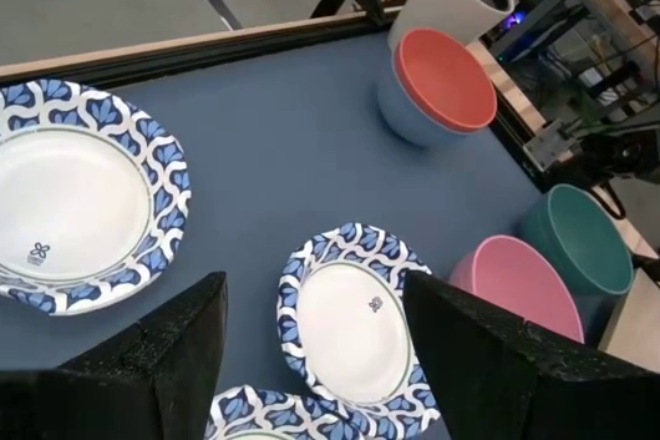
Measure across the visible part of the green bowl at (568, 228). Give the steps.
Real span ≈ 14.6 cm
Edge pixels: (540, 200), (625, 292)
Span in the image = √((625 − 540)² + (292 − 200)²) = 125 px
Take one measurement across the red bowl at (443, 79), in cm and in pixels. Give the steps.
Real span ≈ 15.3 cm
Edge pixels: (402, 38), (487, 122)
Span in the image = √((487 − 402)² + (122 − 38)²) = 120 px
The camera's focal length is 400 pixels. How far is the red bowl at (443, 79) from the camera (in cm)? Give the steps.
Distance from the camera = focal length × real span / span in the image = 400 × 15.3 / 120 = 51.0 cm
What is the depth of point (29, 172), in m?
0.312
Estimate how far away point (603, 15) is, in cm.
175.4
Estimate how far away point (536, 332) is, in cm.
7.0
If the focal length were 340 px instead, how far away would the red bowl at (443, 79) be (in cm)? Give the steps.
Distance from the camera = focal length × real span / span in the image = 340 × 15.3 / 120 = 43.4 cm
